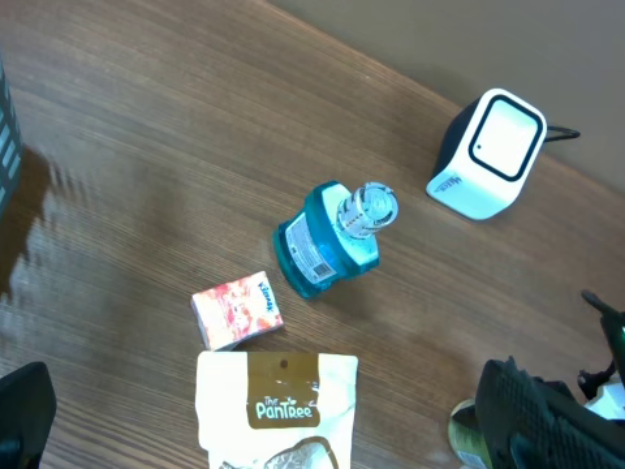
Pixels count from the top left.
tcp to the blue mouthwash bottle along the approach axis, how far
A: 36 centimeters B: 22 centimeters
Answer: B: 22 centimeters
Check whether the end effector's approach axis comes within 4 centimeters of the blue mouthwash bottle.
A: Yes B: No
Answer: B: No
